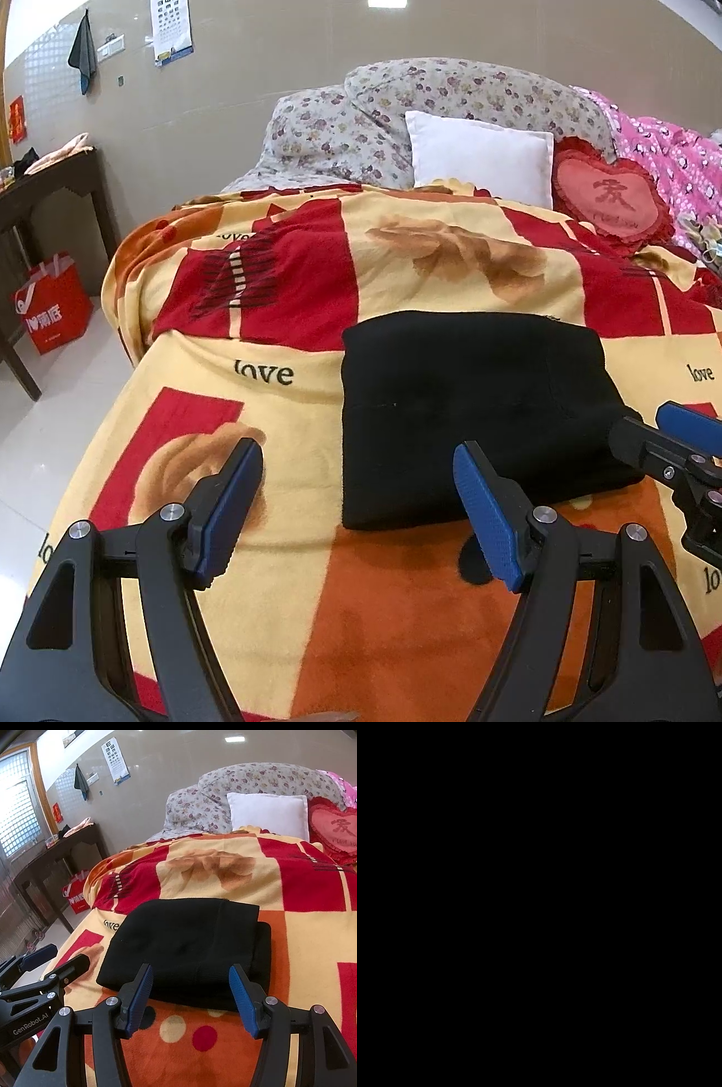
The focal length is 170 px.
Operator: What's the camera's distance to the folded pants at column 187, row 944? Roughly is fine.
Robot: Roughly 20 centimeters
Operator: Of point column 106, row 815 and point column 121, row 792, which has the smaller depth?
Robot: Point column 121, row 792
Operator: Work out how far point column 105, row 896 is from point column 289, row 992. Roughly is fine.
Robot: Roughly 49 centimeters
Operator: I'm trying to figure out if point column 289, row 992 or point column 105, row 896 is closer to the camera. Which?
Robot: Point column 289, row 992
Operator: Range to point column 211, row 946? Roughly is fine.
Robot: Roughly 19 centimeters
Operator: Of point column 171, row 812 and point column 105, row 896, which is a longer way from the camera?
Robot: Point column 171, row 812
